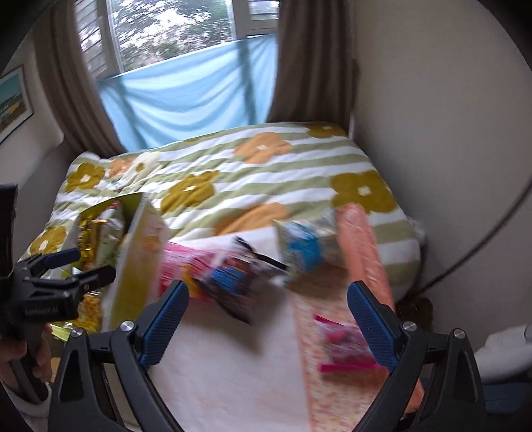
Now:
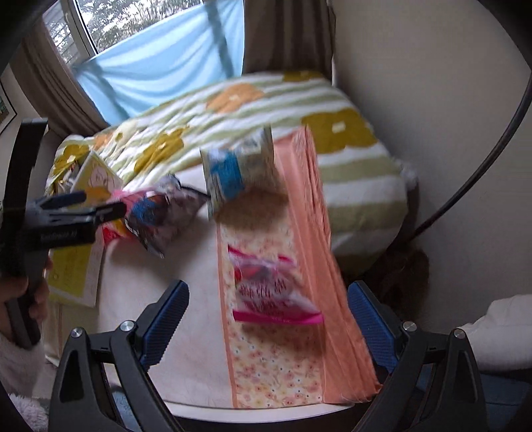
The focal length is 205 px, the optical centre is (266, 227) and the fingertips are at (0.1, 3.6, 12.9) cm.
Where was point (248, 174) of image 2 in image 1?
[325, 253]
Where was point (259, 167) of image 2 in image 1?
[334, 247]
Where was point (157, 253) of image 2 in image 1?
[240, 320]
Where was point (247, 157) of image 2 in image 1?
[325, 238]
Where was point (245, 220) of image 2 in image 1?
[316, 289]
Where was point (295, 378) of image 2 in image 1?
[360, 407]
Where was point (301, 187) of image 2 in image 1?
[361, 262]
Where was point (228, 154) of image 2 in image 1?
[308, 233]
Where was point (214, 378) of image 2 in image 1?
[294, 418]
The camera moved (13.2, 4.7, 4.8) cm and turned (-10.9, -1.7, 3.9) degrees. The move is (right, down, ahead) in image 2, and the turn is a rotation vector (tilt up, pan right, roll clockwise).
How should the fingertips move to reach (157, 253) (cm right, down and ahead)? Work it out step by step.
Match in image 1: (240, 320)
Lens distortion: too large to triangulate
Estimated depth ≈ 25.1 cm
Right of the camera ≈ -15.0 cm
Down from the camera ≈ 3.6 cm
Offset = (right, down, depth) − fingertips = (-15.0, 3.6, 25.1) − (0.1, 3.6, 12.9) = (-15.1, 0.0, 12.2) cm
Would closing now pinch that exact spot? no
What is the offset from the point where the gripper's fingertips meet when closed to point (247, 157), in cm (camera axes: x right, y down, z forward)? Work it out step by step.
Match in image 1: (325, 238)
Lens distortion: small
Corrected for the turn = (325, 238) rotated by (10.9, 1.7, -3.9) degrees = (332, 194)
Disparity in x = 332 − 247 = 85 px
Pixels from centre = 332 − 266 = 66 px
Depth = (focal length × move right − pixels from centre × move ahead) ÷ disparity = (205 × 13.2 − 66 × 4.8) ÷ 85 = (2706 − 316.8) ÷ 85 = 2389.2 ÷ 85 = 28.1 cm
Right of the camera ≈ -2.7 cm
Down from the camera ≈ -10.1 cm
Offset = (right, down, depth) − fingertips = (-2.7, -10.1, 28.1) − (0.1, 3.6, 12.9) = (-2.8, -13.7, 15.2) cm
Would closing now pinch that exact spot? no
